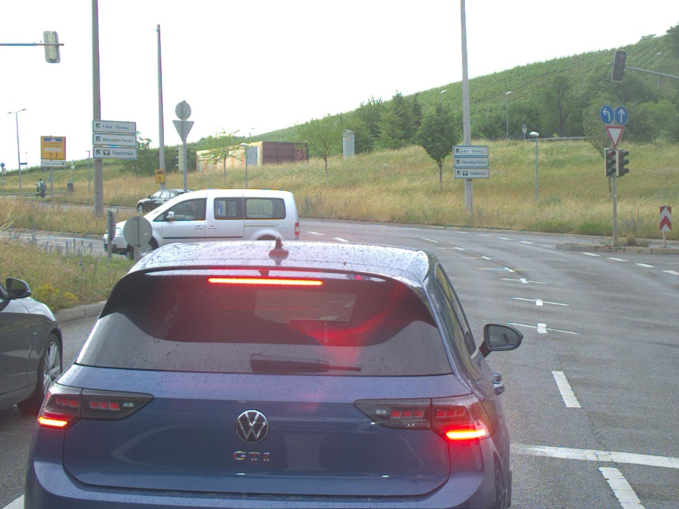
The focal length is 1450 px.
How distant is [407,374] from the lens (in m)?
4.79

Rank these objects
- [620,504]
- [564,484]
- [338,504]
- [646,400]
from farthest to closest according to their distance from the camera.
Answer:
[646,400] > [564,484] > [620,504] > [338,504]

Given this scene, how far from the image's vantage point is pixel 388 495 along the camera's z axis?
4.70m

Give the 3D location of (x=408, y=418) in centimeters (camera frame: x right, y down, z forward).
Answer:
(22, 53, 471)

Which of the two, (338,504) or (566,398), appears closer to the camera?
(338,504)

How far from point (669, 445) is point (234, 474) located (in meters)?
6.58

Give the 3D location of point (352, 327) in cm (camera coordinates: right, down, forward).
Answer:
(4, 25, 494)

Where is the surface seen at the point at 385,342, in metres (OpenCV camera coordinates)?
(0.16, 0.29, 4.87)

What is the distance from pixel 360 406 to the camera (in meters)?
4.73

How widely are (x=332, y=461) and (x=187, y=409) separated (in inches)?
20.1

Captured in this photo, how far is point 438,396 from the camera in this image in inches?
184

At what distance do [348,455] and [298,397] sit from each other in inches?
9.7

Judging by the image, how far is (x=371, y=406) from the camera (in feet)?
15.5

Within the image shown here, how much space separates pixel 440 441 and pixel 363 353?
1.24 ft

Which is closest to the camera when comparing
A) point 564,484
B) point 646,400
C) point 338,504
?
point 338,504

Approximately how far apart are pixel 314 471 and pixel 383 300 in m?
0.66

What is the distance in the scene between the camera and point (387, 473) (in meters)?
4.71

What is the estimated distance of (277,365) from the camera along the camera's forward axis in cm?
481

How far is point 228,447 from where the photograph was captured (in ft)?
15.5

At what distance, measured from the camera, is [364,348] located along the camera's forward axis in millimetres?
4832

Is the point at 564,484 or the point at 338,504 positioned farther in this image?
the point at 564,484

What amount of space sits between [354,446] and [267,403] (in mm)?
317
